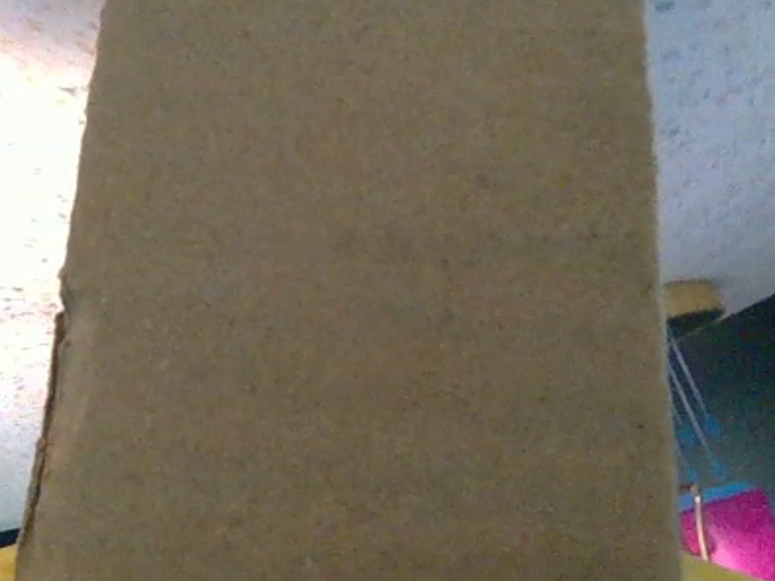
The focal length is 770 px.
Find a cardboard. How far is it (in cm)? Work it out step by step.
Location: (356, 485)
Edges: (63, 280), (656, 280)
Apparent size = 656 - 63 = 593 px
True size ≈ 4.9 cm
Distance from the camera = focal length · true size / apparent size = 770 · 4.9 / 593 = 6.4 cm
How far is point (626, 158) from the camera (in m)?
0.065
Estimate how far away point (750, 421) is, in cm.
67.3
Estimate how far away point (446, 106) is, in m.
0.066
